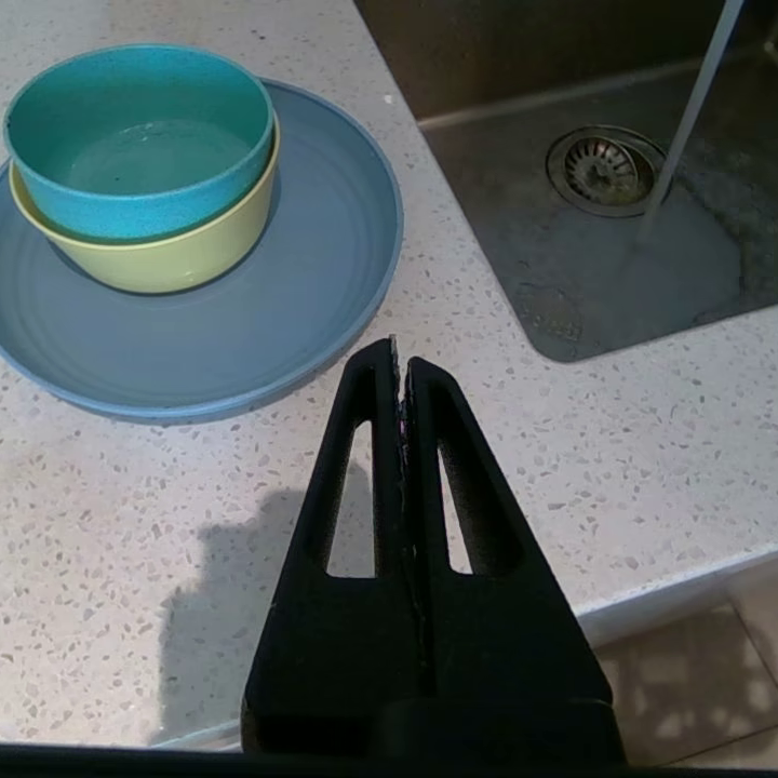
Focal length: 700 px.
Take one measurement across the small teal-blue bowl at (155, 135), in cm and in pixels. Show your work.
Actual span ~ 10.9 cm
Edges: (23, 180), (268, 98)
Span in the image = sqrt((268 - 23)**2 + (180 - 98)**2) = 258 px
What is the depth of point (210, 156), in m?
0.338
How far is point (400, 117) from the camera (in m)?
0.391
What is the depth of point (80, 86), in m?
0.329
